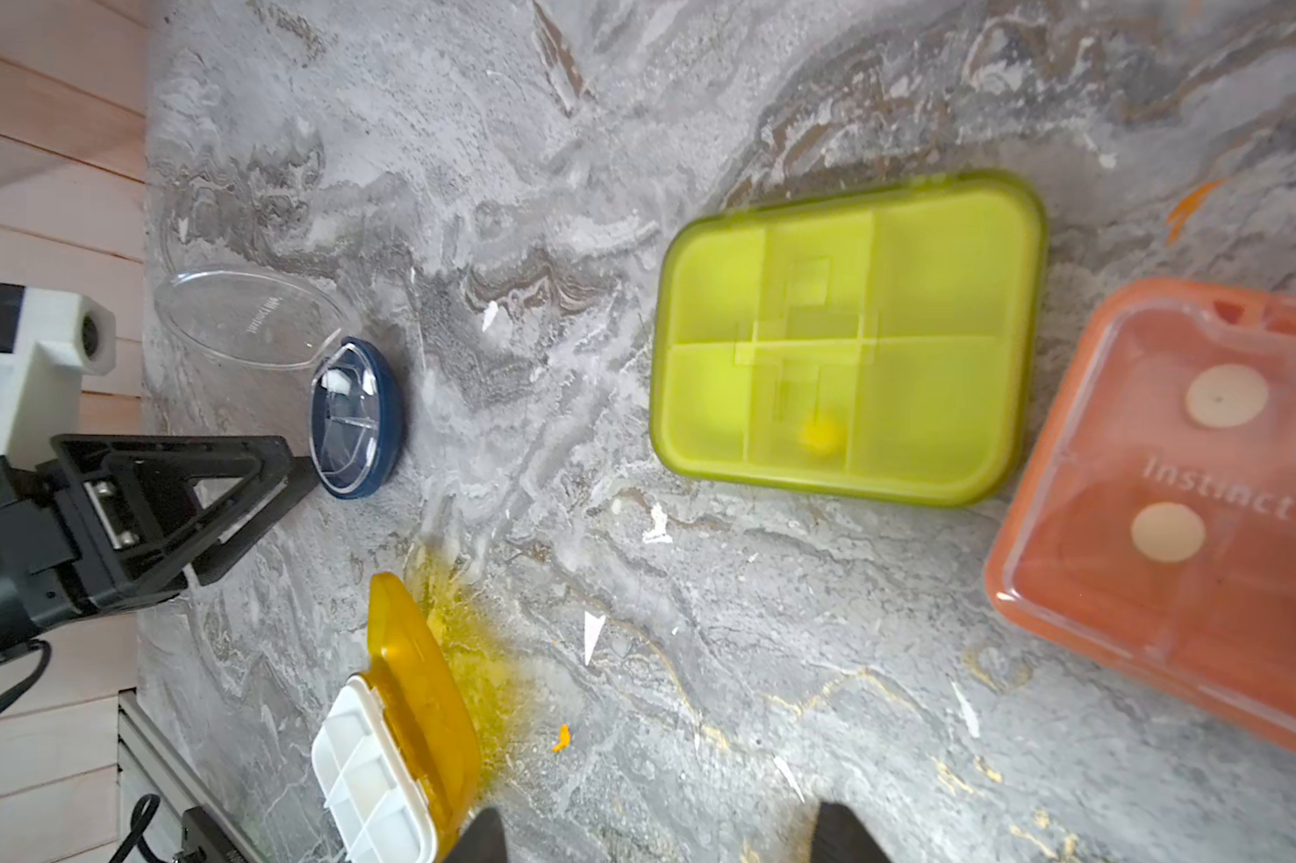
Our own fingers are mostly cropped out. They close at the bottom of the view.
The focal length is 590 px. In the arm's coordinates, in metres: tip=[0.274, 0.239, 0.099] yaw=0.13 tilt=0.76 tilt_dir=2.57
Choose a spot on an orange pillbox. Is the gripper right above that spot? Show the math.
Orange pillbox: pixel (1281, 526)
Where the gripper would land: (853, 699)
Gap right in the image ~ 0.082 m
Gap up in the image ~ 0.049 m
Image right, in the arm's axes = (cos(yaw), sin(yaw)) = (cos(0.13), sin(0.13)) = (0.992, 0.130)
Image up, in the arm's axes = (-sin(yaw), cos(yaw)) = (-0.130, 0.992)
Move = gap right * image right + gap up * image up = 0.082 * (0.992, 0.130) + 0.049 * (-0.130, 0.992) = (0.075, 0.059) m
New position = tip + move = (0.274, 0.239) + (0.075, 0.059) = (0.349, 0.298) m
Length of the move = sqrt(0.075**2 + 0.059**2) = 0.095 m
Lined up (within 0.02 m)? 0.095 >= 0.02, so no
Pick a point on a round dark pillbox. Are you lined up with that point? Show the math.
Round dark pillbox: pixel (359, 422)
Where the gripper would land: (853, 699)
Gap right in the image ~ -0.230 m
Gap up in the image ~ 0.087 m
Image right, in the arm's axes = (cos(yaw), sin(yaw)) = (cos(0.13), sin(0.13)) = (0.992, 0.130)
Image up, in the arm's axes = (-sin(yaw), cos(yaw)) = (-0.130, 0.992)
Move = gap right * image right + gap up * image up = -0.230 * (0.992, 0.130) + 0.087 * (-0.130, 0.992) = (-0.239, 0.056) m
New position = tip + move = (0.274, 0.239) + (-0.239, 0.056) = (0.035, 0.295) m
Length of the move = sqrt((-0.239)**2 + 0.056**2) = 0.245 m
Lined up (within 0.02 m)? 0.245 >= 0.02, so no
